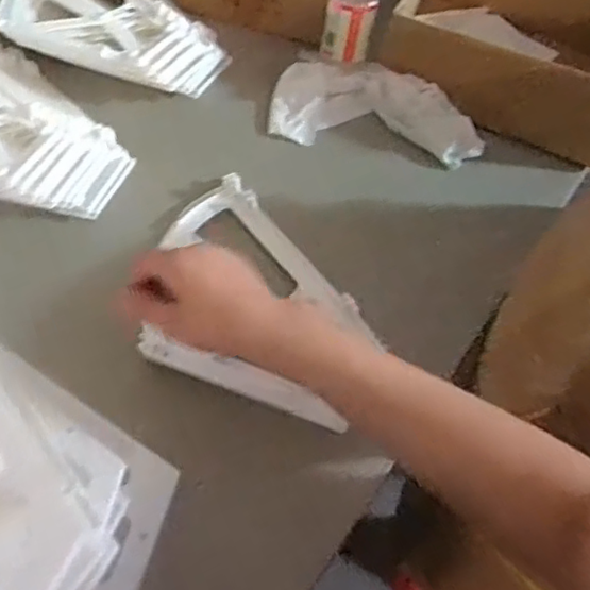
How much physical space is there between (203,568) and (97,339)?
0.787ft

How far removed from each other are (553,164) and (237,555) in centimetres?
61.1

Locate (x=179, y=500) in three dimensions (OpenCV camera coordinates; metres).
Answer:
(-0.119, 0.195, 0.687)

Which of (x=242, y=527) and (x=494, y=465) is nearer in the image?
(x=494, y=465)

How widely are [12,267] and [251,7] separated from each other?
0.484 metres

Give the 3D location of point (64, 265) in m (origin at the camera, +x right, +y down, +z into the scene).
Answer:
(-0.259, -0.034, 0.706)

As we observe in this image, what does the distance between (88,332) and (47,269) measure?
0.084 m

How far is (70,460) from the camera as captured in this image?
46.4 cm

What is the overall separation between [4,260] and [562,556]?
574mm

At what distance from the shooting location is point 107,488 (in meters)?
0.464

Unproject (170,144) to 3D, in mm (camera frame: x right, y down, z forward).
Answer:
(-188, -227, 935)

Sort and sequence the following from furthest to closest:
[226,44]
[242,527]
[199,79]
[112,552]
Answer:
[226,44], [199,79], [242,527], [112,552]

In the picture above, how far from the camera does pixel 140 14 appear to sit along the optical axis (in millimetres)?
766

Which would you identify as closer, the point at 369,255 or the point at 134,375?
the point at 134,375

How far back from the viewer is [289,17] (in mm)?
863

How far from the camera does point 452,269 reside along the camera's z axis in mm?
788

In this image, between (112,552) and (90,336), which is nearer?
(112,552)

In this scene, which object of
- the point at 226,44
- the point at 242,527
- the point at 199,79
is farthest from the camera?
the point at 226,44

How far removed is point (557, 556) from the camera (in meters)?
0.438

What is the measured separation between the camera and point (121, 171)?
0.728 meters

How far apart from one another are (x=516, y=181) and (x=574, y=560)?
0.790 m

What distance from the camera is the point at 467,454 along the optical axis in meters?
0.453

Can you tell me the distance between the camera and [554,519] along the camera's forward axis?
1.435 ft
